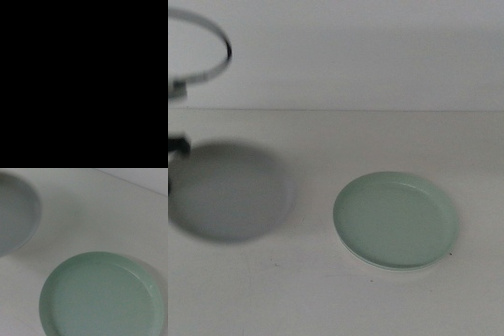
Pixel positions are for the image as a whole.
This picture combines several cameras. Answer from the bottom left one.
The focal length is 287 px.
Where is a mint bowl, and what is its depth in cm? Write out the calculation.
Location: (101, 295)
Endpoints: (41, 294), (165, 294)
Size in pixels = 165 - 41 = 124 px
True size ≈ 19.9 cm
Depth = focal length * true size / size in pixels = 287 * 19.9 / 124 = 46.1 cm
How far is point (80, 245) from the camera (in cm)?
53.6
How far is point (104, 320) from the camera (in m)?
0.438
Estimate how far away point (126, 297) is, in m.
0.460
